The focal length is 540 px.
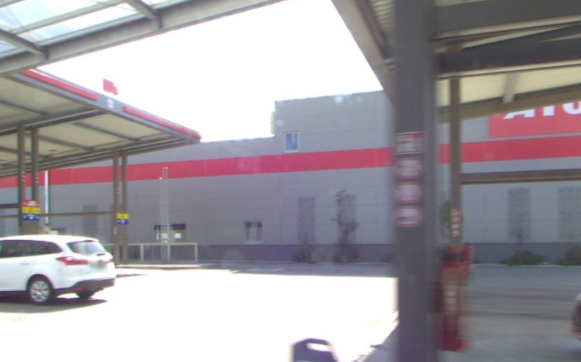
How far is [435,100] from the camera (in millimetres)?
2654

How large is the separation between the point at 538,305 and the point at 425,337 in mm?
5886

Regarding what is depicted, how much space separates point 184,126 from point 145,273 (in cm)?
764

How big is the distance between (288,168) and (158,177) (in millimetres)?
8745

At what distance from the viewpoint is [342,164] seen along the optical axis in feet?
100

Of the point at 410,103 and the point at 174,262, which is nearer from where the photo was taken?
the point at 410,103

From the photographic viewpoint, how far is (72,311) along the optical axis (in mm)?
10719

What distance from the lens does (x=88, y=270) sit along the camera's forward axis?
11.7 m

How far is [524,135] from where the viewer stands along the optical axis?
90.7 feet

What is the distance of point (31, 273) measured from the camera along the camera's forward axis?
11.6m

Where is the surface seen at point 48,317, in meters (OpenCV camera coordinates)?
(-4.54, 2.46, 9.90)

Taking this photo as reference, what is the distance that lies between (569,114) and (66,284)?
24.8 metres

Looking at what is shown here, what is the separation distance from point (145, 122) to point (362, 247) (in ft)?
43.9

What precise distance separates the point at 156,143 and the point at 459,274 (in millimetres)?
25304

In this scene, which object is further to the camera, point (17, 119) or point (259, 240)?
point (259, 240)

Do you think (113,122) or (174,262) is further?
(174,262)

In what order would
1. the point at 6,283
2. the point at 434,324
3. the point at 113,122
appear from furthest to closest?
the point at 113,122 → the point at 6,283 → the point at 434,324

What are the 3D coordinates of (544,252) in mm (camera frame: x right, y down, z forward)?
(12671, 3425, 26745)

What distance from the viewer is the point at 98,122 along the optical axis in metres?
23.6

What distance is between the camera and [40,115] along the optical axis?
21.1m

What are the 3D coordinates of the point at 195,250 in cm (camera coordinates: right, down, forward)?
(-582, 418, 3298)

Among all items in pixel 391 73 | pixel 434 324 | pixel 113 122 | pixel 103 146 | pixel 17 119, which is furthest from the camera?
pixel 103 146

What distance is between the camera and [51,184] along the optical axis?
37003mm
